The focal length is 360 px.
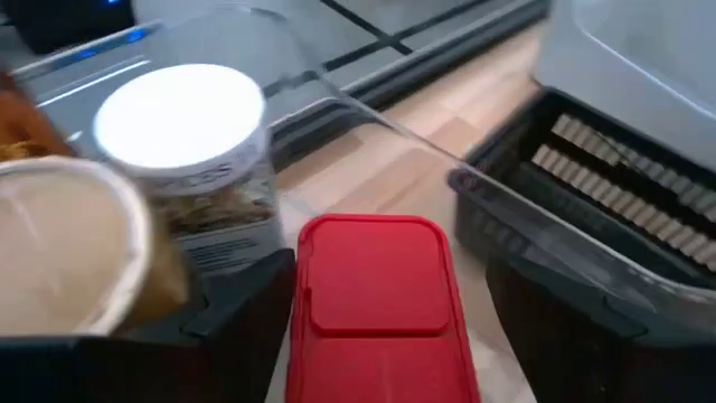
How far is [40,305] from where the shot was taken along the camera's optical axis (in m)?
0.064

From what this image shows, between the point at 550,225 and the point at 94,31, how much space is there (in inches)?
85.53

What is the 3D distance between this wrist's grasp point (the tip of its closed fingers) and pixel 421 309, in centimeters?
1.7

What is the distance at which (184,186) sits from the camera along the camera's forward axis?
94mm

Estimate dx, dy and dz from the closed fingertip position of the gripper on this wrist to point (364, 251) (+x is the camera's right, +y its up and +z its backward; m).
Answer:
(-0.009, 0.006, 0.004)

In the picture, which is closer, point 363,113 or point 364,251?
point 364,251

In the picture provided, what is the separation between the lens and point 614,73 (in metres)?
0.248

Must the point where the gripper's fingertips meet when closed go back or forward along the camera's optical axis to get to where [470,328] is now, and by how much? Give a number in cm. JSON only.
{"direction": "forward", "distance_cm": 7.4}

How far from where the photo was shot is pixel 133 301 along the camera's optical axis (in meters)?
0.068

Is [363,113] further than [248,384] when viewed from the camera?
Yes

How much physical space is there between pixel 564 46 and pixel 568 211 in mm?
136

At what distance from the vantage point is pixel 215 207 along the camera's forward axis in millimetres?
103

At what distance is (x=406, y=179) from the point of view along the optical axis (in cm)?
23.9

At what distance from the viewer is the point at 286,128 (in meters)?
0.234

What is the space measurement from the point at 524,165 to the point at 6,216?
0.831ft

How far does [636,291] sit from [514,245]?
0.305ft

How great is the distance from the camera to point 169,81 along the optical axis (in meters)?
0.106

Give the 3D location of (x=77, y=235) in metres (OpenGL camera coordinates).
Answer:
(-0.057, -0.006, -0.073)

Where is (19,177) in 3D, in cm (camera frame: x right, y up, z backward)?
(-7.5, 0.6, -7.9)

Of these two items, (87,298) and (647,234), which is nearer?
(87,298)

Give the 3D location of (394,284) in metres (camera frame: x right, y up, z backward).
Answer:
(0.009, -0.022, -0.100)

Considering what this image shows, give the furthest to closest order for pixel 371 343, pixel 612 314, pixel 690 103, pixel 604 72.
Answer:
pixel 604 72 > pixel 690 103 > pixel 371 343 > pixel 612 314

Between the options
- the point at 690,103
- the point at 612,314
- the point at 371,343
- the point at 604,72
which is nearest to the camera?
the point at 612,314

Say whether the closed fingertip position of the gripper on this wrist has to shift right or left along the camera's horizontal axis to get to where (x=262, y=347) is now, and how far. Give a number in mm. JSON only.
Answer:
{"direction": "left", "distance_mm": 32}

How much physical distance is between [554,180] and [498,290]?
0.172 m

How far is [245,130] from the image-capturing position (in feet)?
0.330

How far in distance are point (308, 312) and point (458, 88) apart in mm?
259
